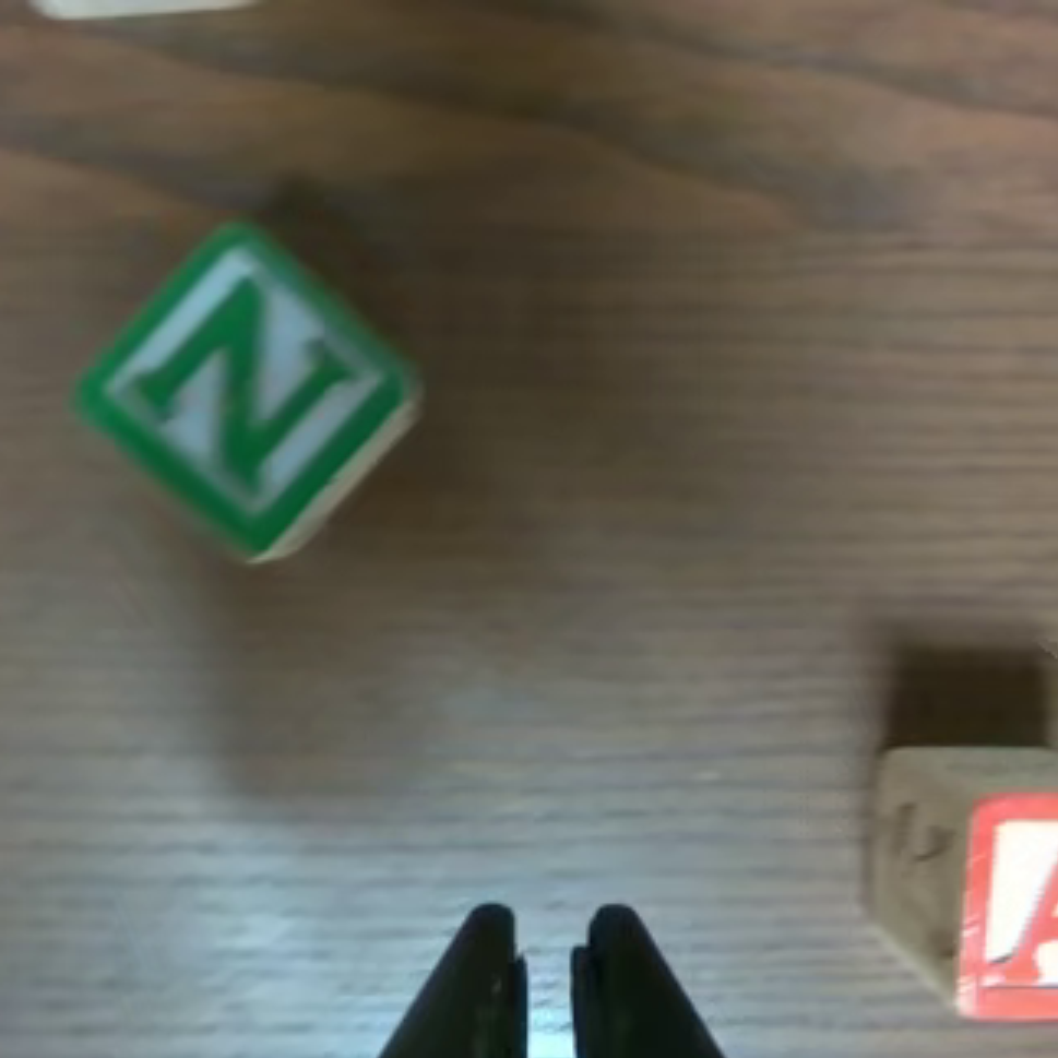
> Sweeping across the picture rightward, which of the block at pixel x=247, y=391 or the cube at pixel x=1026, y=853 gets touched last?
the cube
> If the block at pixel x=247, y=391 were pushed a little toward the left edge of the frame, would it get farther from the centre?
yes
